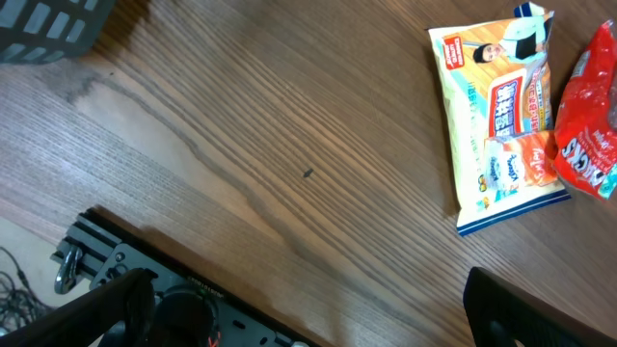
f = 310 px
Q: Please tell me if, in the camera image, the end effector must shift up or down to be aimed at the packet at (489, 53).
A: up
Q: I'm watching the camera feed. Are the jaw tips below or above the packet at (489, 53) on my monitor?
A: below
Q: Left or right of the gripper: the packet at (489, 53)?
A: right
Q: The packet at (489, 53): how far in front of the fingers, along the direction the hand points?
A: 23.7cm
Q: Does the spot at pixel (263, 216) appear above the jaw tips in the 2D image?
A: yes
